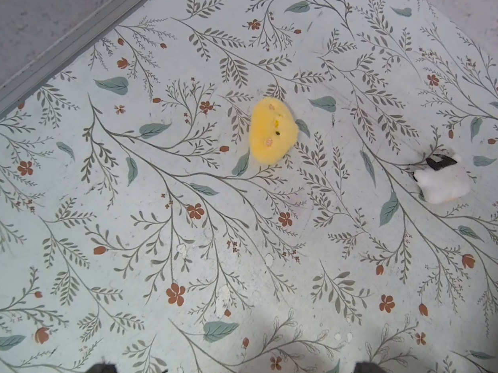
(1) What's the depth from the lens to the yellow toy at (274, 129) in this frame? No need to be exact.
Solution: 25 centimetres
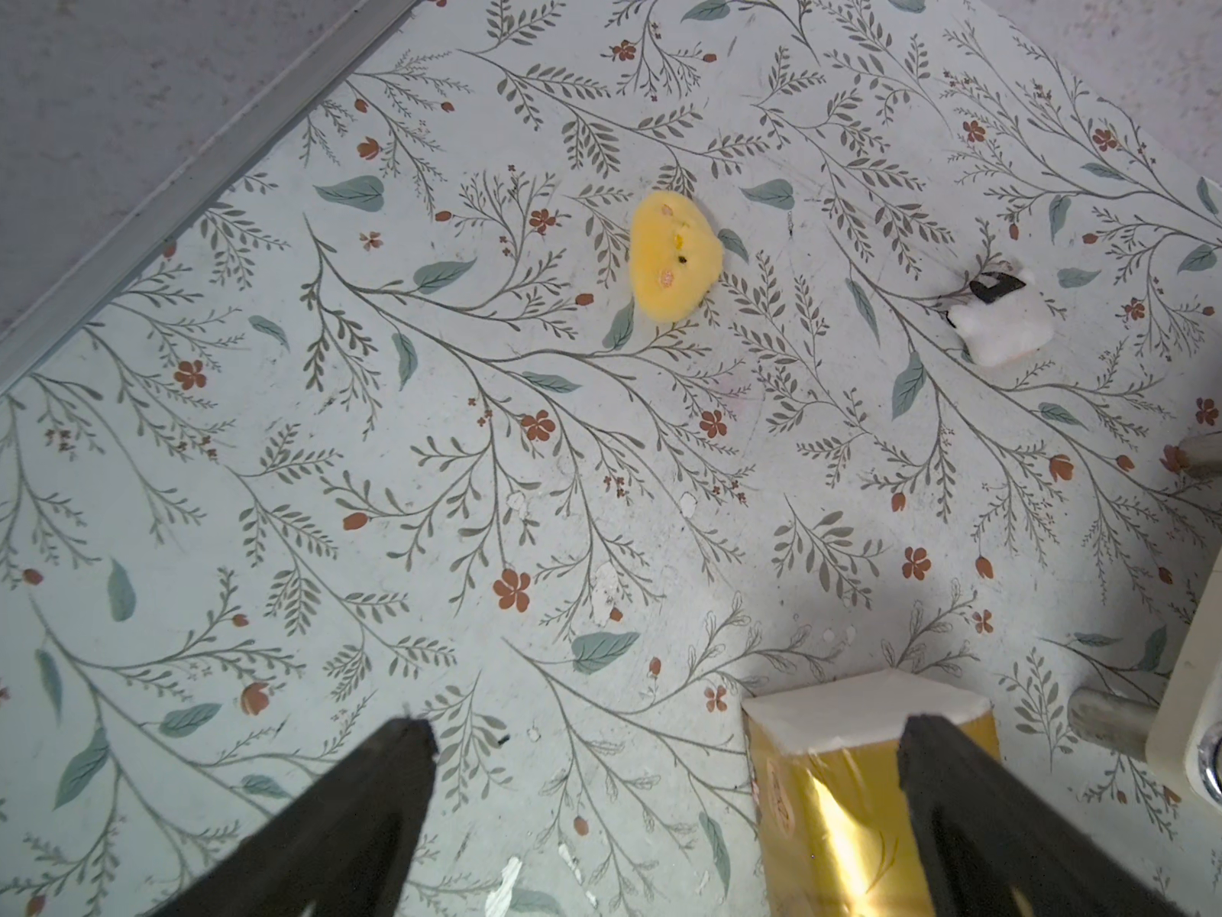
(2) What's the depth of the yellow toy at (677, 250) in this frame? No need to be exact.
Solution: 25 centimetres
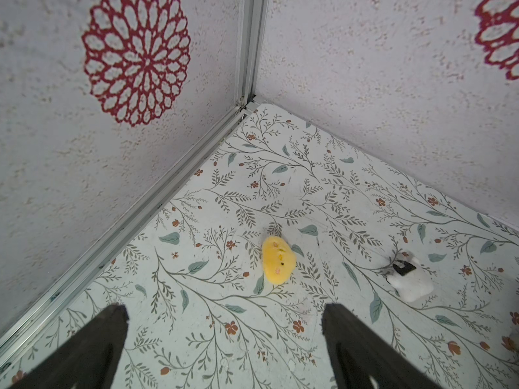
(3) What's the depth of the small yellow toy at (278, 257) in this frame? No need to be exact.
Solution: 31 centimetres
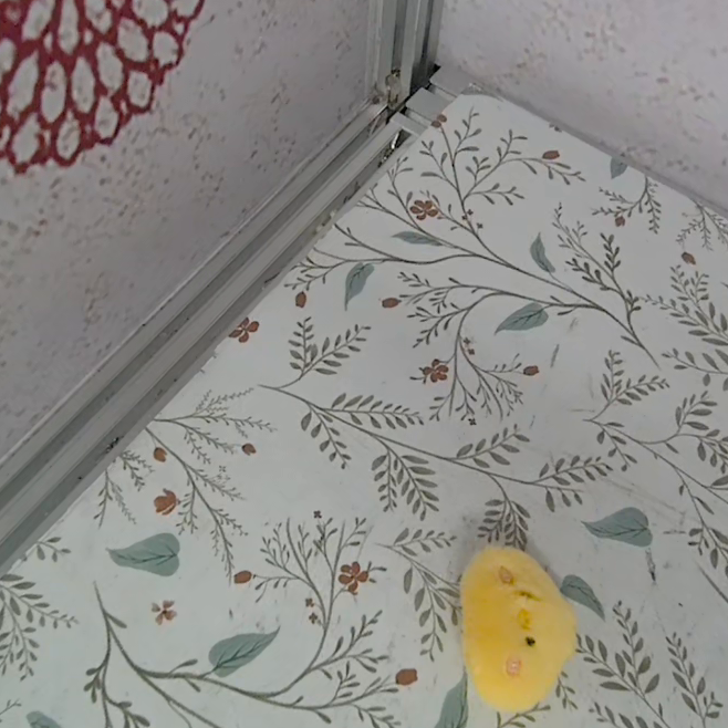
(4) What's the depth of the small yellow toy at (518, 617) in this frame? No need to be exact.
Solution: 31 centimetres
